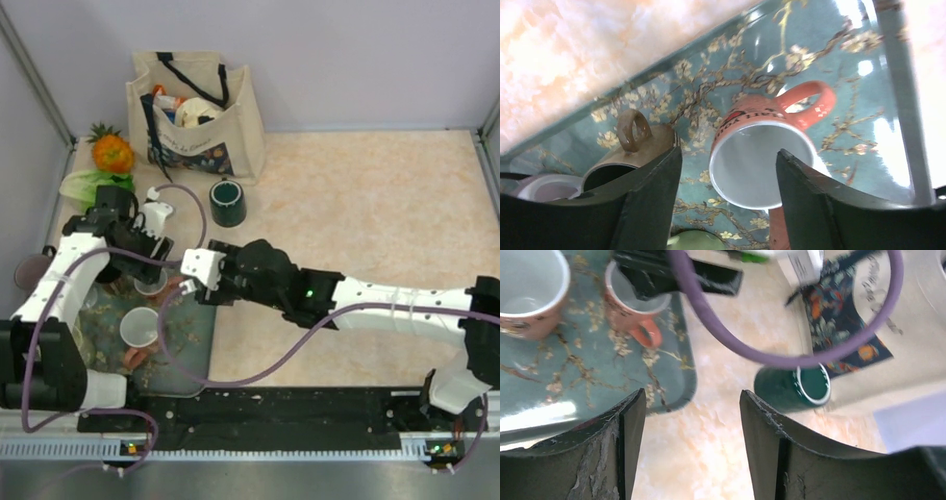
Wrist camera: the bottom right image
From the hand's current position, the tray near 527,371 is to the left.
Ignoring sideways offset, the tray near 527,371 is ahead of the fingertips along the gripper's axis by 3.5 in.
